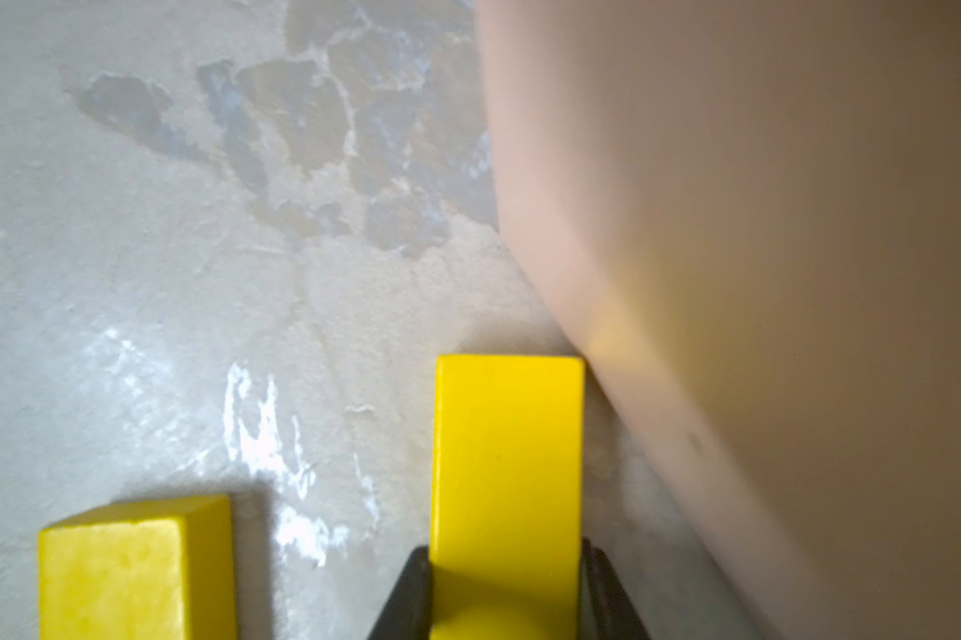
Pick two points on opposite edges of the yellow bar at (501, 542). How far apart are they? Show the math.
Real size ≈ 2.7 cm
Edge pixels: (431, 541), (579, 544)
Size in pixels = sqrt((579 - 431)^2 + (544 - 541)^2) = 148 px
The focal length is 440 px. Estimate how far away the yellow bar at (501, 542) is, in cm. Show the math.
Depth = focal length * real size / size in pixels = 440 * 2.7 / 148 = 8.0 cm
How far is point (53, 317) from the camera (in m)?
0.10
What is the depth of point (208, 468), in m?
0.10
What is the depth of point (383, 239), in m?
0.10
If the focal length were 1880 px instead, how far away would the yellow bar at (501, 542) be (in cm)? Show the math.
Depth = focal length * real size / size in pixels = 1880 * 2.7 / 148 = 34.3 cm
